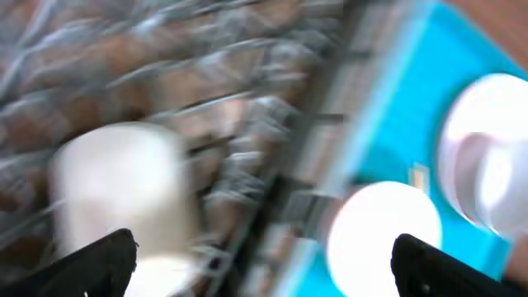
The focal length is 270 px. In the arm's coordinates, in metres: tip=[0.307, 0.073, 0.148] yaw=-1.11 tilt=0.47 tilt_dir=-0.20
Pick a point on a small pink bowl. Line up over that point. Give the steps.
Small pink bowl: pixel (384, 235)
Going straight down, the gripper lands at: (212, 172)
Gap right in the image ≈ 0.153 m
Gap up in the image ≈ -0.060 m
Image right, in the arm's axes = (cos(yaw), sin(yaw)) = (cos(-1.11), sin(-1.11)) = (0.445, -0.896)
Image up, in the arm's axes = (-sin(yaw), cos(yaw)) = (0.896, 0.445)
Move = gap right × image right + gap up × image up = 0.153 × (0.445, -0.896) + (-0.060) × (0.896, 0.445) = (0.014, -0.164) m
Target = tip + move = (0.307, 0.073) + (0.014, -0.164) = (0.321, -0.091) m
Distance to move = √(0.014² + (-0.164)²) = 0.165 m
Lined up before moving (within 0.02 m)? 0.165 ≥ 0.02, so no
